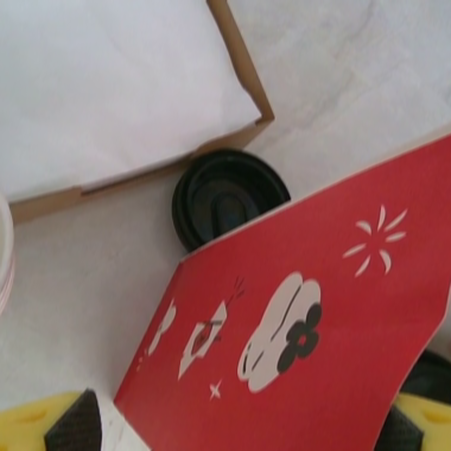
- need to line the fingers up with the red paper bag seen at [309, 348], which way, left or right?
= right
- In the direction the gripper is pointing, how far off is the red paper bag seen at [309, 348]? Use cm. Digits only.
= 2.6
